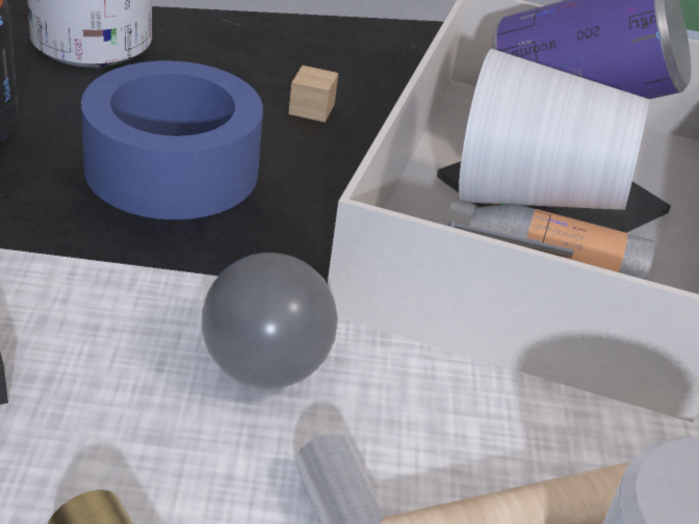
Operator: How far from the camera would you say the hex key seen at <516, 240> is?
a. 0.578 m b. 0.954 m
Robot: a
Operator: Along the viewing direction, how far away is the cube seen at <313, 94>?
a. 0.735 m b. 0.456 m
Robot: a
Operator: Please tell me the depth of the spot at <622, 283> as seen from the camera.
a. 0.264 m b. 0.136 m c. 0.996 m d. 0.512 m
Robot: d
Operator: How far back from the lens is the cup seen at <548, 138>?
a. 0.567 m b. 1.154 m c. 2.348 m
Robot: a
